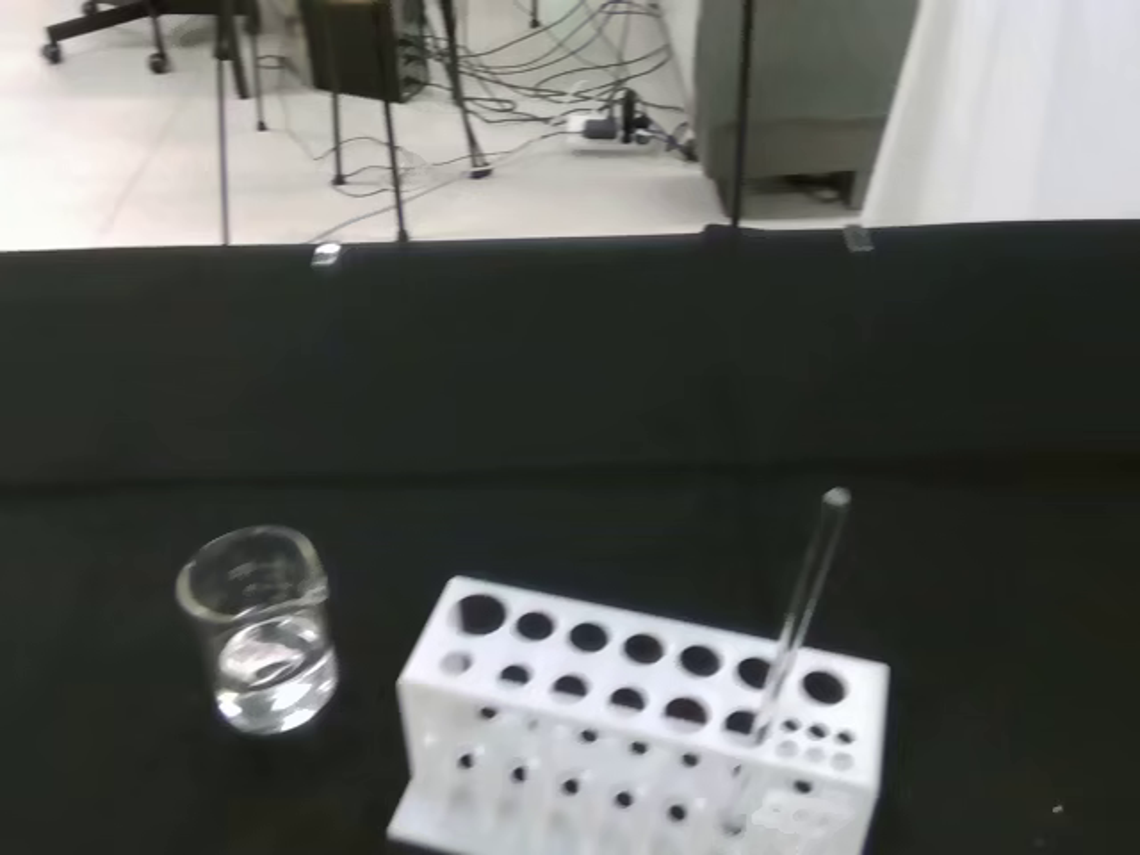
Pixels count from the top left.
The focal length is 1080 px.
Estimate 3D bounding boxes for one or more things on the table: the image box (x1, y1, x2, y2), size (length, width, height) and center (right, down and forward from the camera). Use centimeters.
1. glass beaker: [176, 525, 338, 734]; [7.1, 6.9, 9.5]; [-16.8, 11.5, 60.6] cm

